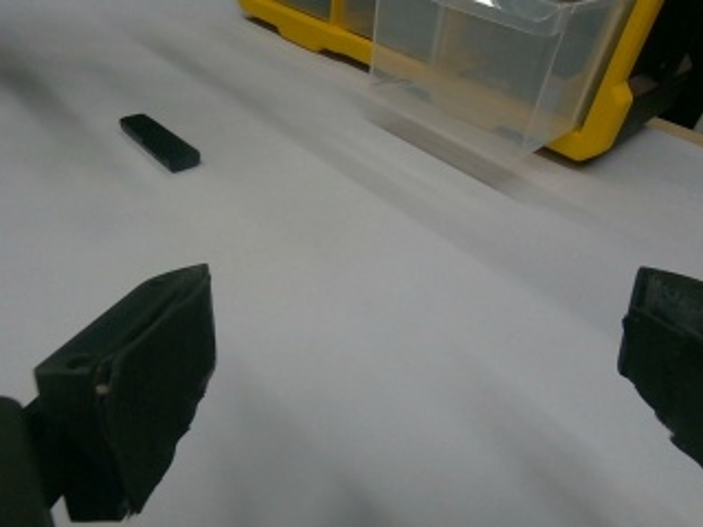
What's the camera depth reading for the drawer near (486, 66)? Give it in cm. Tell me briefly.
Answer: Looks like 24.1 cm.
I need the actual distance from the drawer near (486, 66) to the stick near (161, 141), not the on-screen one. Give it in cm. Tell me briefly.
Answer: Roughly 17.9 cm.
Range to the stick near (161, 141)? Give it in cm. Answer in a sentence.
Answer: Its depth is about 26.7 cm.
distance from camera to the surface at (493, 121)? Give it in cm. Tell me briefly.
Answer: Around 25.3 cm.
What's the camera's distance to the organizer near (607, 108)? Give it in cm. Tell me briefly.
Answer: About 27.6 cm from the camera.
